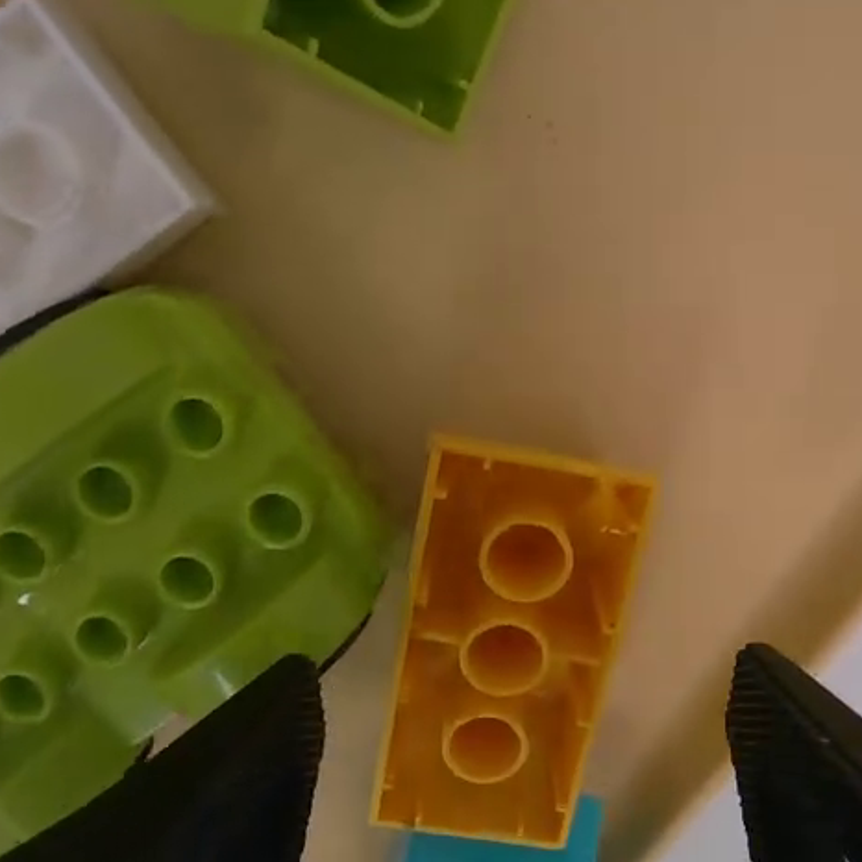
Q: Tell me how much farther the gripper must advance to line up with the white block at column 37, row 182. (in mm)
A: around 29 mm
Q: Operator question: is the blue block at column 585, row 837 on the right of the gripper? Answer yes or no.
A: yes
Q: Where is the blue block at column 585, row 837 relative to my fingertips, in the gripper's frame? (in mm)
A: right by 10 mm, down by 46 mm and forward by 11 mm
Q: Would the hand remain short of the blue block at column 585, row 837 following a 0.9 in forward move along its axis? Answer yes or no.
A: no
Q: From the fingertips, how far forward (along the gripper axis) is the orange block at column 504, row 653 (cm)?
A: around 1.4 cm
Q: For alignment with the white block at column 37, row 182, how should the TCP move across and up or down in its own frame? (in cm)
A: left by 6.5 cm and up by 6.0 cm
